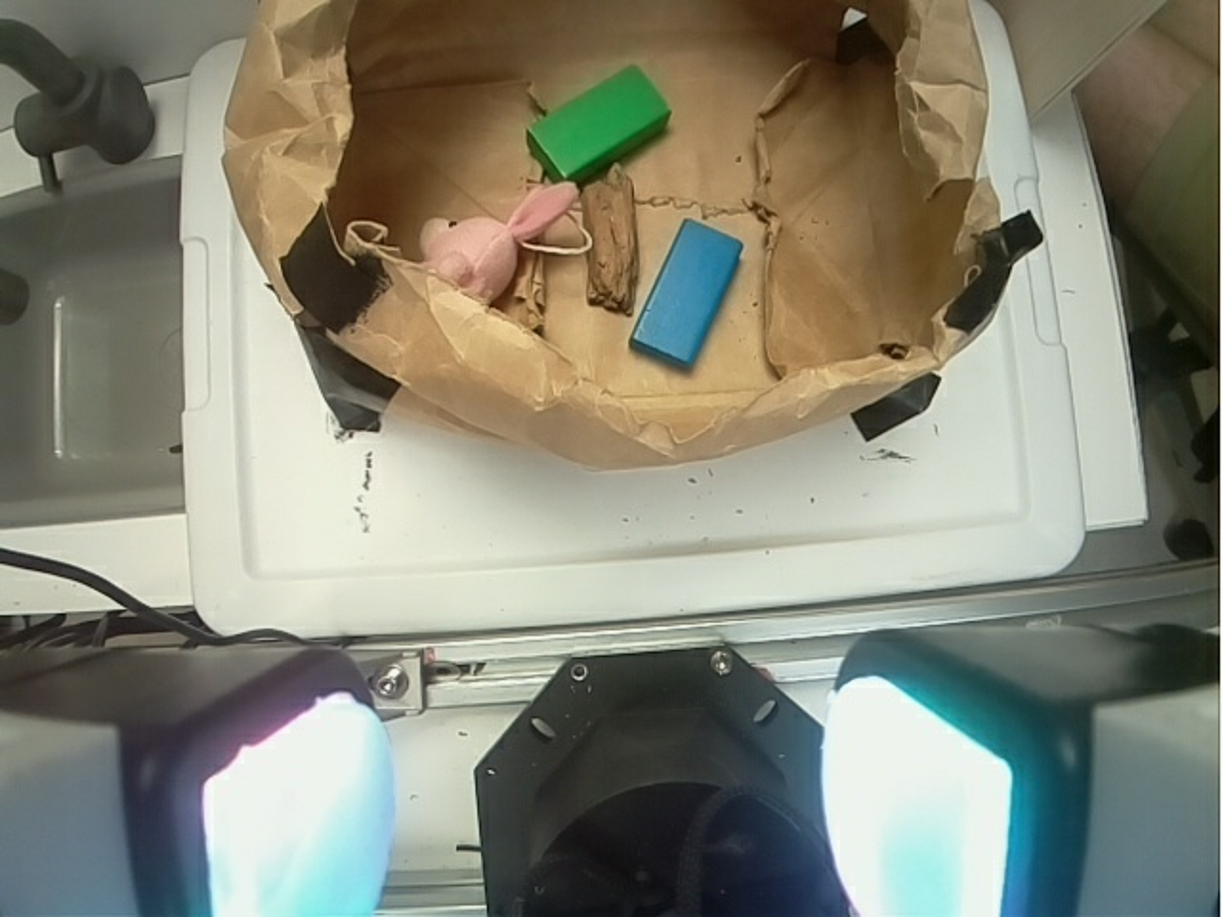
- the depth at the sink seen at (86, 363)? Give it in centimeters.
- 32.8 centimeters.
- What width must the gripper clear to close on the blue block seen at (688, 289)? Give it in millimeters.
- 30 millimeters.
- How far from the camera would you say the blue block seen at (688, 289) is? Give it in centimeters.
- 27.6 centimeters.
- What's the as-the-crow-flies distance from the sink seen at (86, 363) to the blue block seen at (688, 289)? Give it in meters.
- 0.323 meters.
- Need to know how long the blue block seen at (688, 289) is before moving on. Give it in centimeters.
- 6.4 centimeters.
